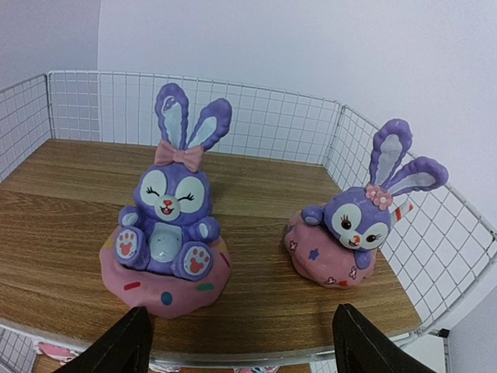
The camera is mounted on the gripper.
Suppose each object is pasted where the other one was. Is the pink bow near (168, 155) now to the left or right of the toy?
Right
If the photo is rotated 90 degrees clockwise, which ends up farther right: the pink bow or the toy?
The pink bow
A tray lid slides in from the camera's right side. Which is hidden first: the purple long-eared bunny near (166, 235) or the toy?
The toy
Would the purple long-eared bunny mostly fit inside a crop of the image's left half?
Yes
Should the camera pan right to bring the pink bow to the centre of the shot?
No
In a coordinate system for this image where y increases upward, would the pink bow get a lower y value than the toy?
No
